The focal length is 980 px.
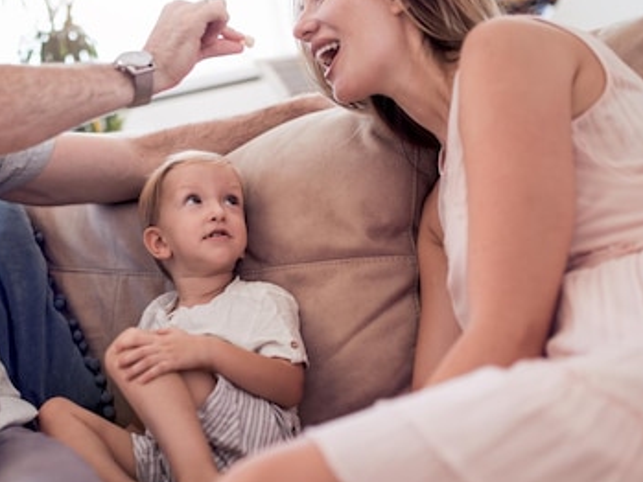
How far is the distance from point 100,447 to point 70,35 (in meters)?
2.58

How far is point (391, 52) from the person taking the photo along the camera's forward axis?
151cm

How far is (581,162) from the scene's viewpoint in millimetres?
1185

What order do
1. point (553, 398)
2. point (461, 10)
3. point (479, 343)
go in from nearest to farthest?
1. point (553, 398)
2. point (479, 343)
3. point (461, 10)

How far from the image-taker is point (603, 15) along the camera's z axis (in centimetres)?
497

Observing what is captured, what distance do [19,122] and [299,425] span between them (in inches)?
26.4

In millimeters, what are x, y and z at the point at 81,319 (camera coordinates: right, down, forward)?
(-463, 152, 1865)

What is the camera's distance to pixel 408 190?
1.63 meters

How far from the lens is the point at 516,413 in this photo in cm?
83

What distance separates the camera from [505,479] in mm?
804

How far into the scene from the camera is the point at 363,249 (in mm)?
1640

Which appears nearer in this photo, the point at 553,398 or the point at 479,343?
the point at 553,398

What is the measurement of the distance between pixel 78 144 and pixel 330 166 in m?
0.49

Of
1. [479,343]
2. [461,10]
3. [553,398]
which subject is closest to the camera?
[553,398]

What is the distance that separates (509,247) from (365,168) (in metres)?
0.61

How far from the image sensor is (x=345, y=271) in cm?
165

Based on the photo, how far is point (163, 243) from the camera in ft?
5.73

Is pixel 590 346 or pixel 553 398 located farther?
pixel 590 346

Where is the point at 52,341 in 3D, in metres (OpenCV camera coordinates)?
(-0.49, 0.18, 1.75)

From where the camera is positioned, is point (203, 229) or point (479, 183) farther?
point (203, 229)

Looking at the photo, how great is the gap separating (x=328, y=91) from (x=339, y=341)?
0.43 meters

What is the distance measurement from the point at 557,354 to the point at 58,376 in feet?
3.15

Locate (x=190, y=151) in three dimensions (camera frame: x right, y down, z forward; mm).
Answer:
(-245, -168, 1816)
